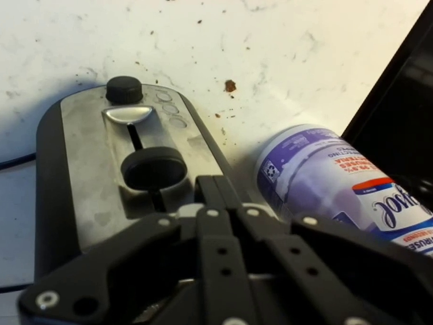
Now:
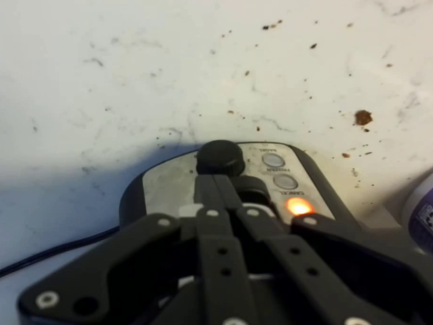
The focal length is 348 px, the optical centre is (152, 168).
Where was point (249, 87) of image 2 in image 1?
[152, 44]
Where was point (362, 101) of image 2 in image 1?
[229, 73]
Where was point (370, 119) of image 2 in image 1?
[235, 88]
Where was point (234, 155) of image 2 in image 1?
[135, 86]
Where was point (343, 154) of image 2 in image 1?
[216, 114]
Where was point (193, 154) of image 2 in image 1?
[104, 87]
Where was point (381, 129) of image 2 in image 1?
[242, 98]
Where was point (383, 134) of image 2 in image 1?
[243, 102]
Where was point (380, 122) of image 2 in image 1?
[241, 92]
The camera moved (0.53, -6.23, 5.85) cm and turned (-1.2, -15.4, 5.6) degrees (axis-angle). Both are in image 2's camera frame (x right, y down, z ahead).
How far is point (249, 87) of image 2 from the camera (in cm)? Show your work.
Same point in image 1: (152, 44)
Lens distortion: small
Corrected for the turn = (152, 44) rotated by (1.2, 15.4, -5.6) degrees = (235, 27)
Parallax in y = 27 - 87 = -60 px
Pixels from centre = 27 - 168 = -141 px
Depth = (focal length × move down - pixels from centre × move ahead) / parallax = (348 × (-6.23) - (-141) × 5.85) / (-60) = (-2168.04 - (-824.85)) / (-60) = -1343.19 / (-60) = 22.4 cm
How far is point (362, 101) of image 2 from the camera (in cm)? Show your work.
Same point in image 1: (229, 73)
Lens distortion: small
Corrected for the turn = (229, 73) rotated by (1.2, 15.4, -5.6) degrees = (325, 42)
Parallax in y = 42 - 101 = -59 px
Pixels from centre = 42 - 168 = -126 px
Depth = (focal length × move down - pixels from centre × move ahead) / parallax = (348 × (-6.23) - (-126) × 5.85) / (-59) = (-2168.04 - (-737.1)) / (-59) = -1430.94 / (-59) = 24.3 cm
